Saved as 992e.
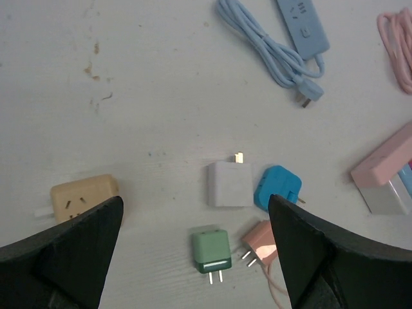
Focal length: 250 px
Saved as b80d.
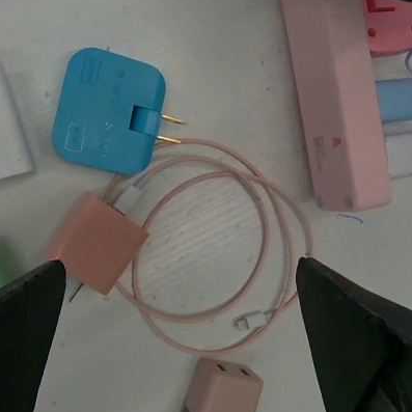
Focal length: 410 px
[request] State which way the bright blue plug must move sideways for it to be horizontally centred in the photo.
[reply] Right
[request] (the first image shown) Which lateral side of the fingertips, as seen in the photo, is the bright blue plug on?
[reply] Right
